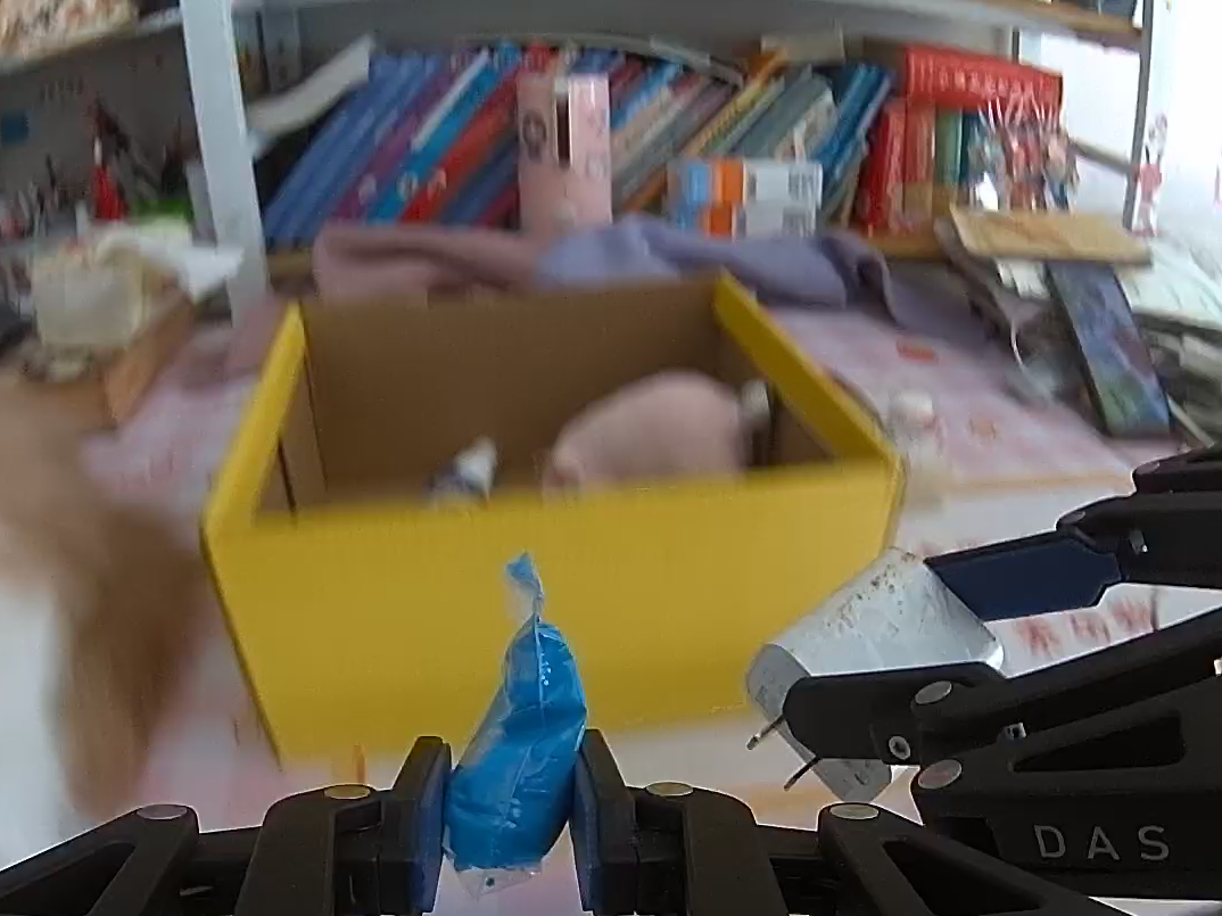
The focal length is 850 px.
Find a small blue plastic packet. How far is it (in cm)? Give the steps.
Location: (520, 754)
Edges: (484, 889), (555, 627)
Size in pixels = √((555 - 484)² + (889 - 627)²) = 271 px
Actual size ≈ 4.5 cm
Distance from the camera = focal length · actual size / size in pixels = 850 · 4.5 / 271 = 14.1 cm
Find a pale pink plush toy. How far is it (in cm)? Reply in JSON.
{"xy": [657, 442], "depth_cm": 39.1}
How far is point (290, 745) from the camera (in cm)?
32.1
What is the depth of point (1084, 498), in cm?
46.2
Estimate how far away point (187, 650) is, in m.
0.39
